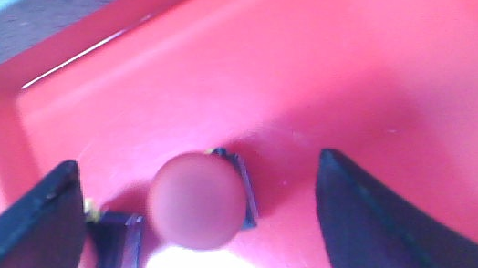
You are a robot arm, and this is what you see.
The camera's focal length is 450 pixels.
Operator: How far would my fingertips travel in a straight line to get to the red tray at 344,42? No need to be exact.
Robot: 160 millimetres
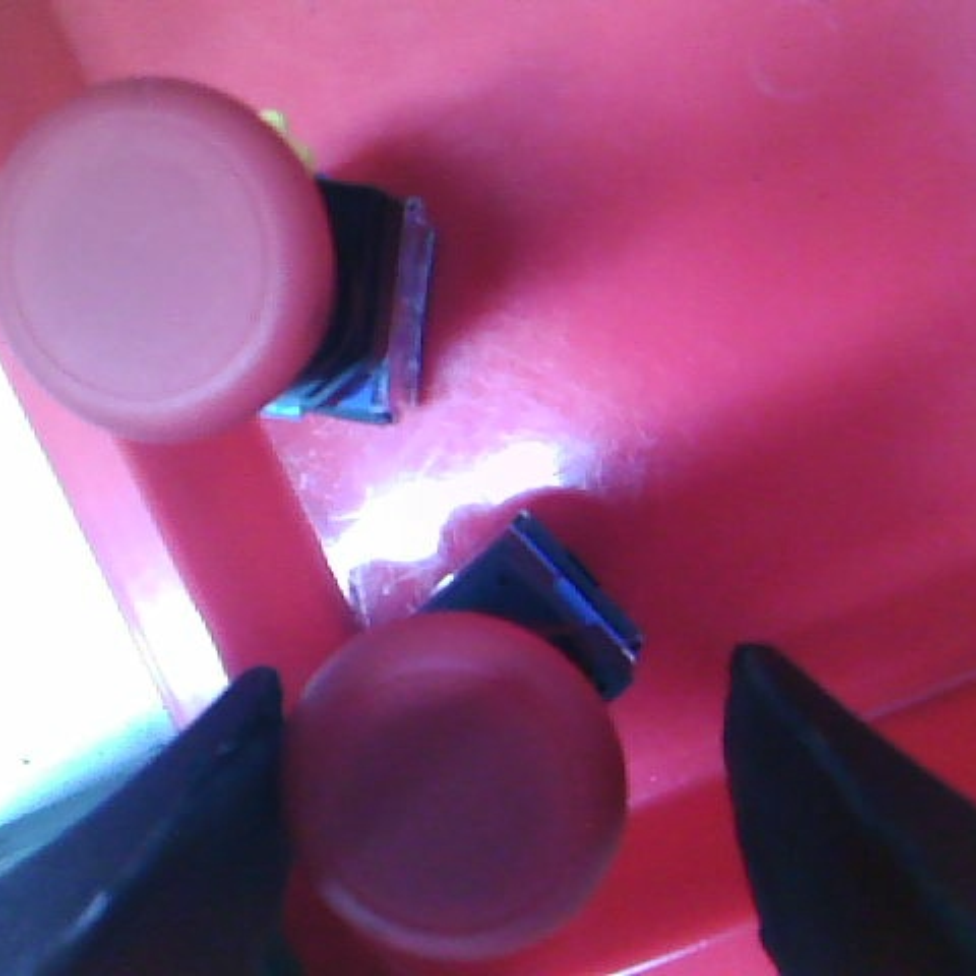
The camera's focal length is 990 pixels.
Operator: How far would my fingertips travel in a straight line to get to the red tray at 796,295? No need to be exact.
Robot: 94 millimetres
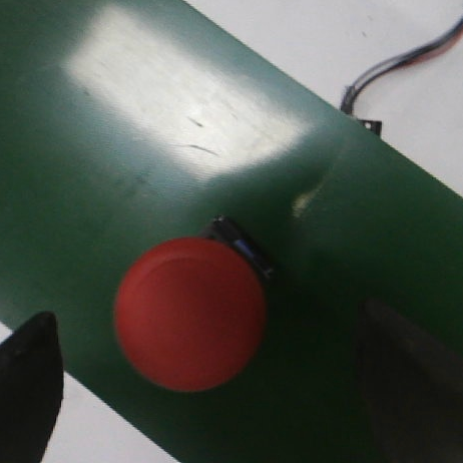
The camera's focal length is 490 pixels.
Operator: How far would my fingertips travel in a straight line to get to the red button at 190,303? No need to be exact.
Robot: 11 millimetres
